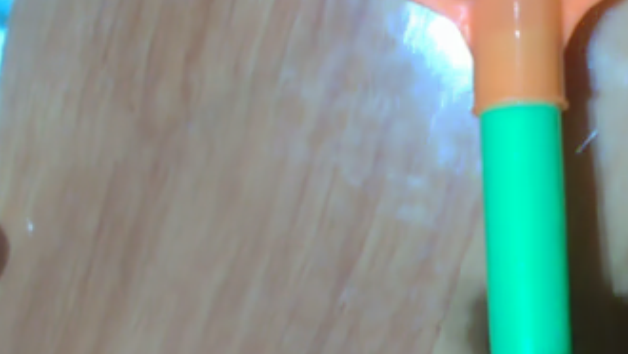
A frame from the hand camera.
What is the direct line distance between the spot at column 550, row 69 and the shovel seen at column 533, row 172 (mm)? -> 24
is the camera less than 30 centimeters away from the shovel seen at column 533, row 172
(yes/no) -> yes
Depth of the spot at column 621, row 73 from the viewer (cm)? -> 23
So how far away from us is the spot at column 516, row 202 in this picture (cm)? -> 18
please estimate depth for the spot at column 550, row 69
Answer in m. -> 0.19
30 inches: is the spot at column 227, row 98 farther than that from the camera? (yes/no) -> no
